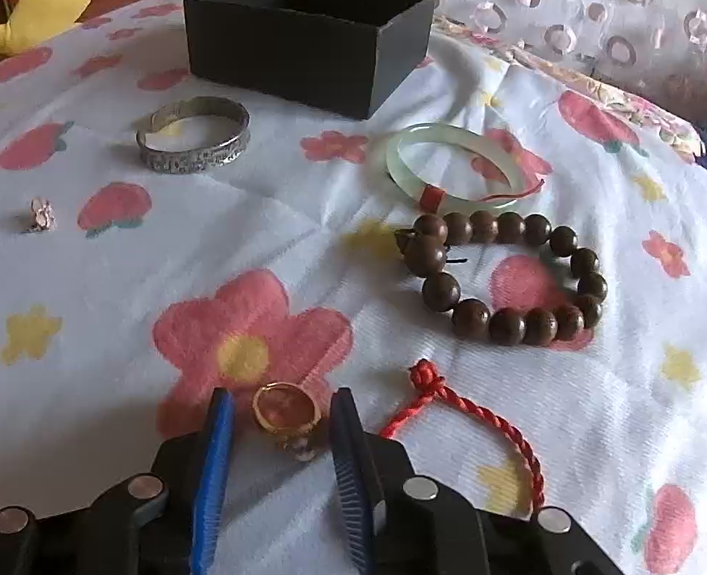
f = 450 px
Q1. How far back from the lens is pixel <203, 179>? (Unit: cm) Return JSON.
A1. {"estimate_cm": 19.1}

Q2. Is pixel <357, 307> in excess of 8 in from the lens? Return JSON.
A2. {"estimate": false}

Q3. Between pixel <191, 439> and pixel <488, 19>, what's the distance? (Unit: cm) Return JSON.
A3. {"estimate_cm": 214.3}

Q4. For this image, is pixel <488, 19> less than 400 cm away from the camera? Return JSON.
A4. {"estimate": true}

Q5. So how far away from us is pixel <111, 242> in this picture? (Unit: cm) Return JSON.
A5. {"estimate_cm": 16.1}

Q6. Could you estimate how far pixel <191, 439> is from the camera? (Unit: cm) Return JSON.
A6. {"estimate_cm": 8.9}

